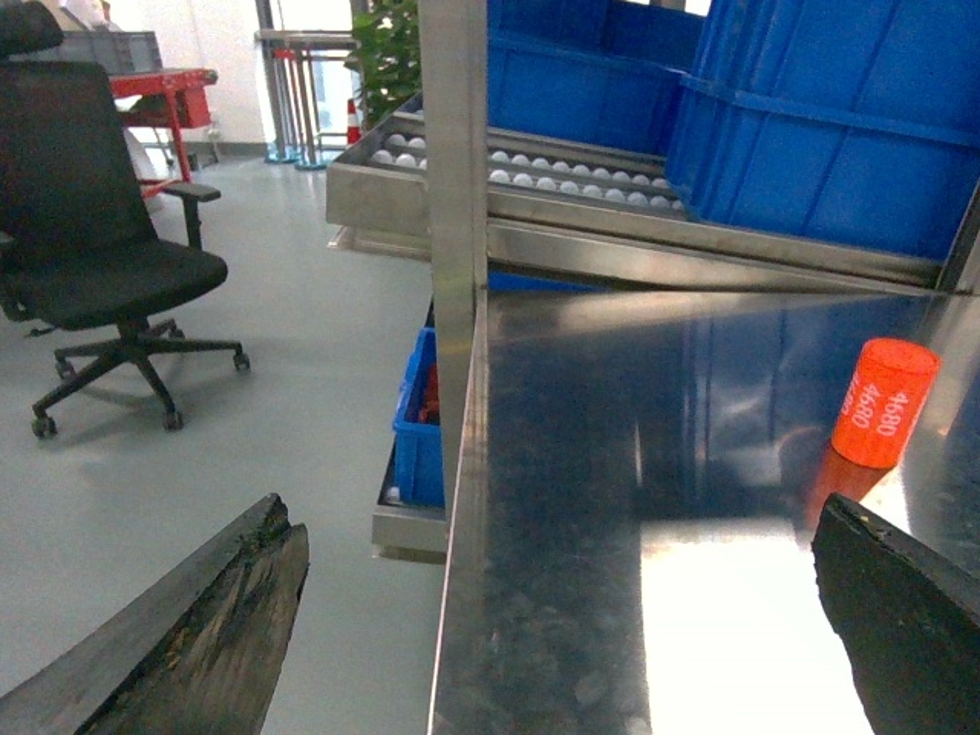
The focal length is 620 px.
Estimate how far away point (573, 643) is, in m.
0.32
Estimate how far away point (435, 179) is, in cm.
66.5
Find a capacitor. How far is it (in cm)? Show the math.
Pixel: (884, 401)
Edges: (857, 466), (907, 342)
Span in pixels = sqrt((907 - 857)**2 + (466 - 342)**2) = 134 px
True span ~ 9.6 cm
Depth = focal length * true span / span in pixels = 620 * 9.6 / 134 = 44.4 cm
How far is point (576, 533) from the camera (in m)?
0.39
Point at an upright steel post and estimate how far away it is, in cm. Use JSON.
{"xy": [455, 146], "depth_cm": 64.7}
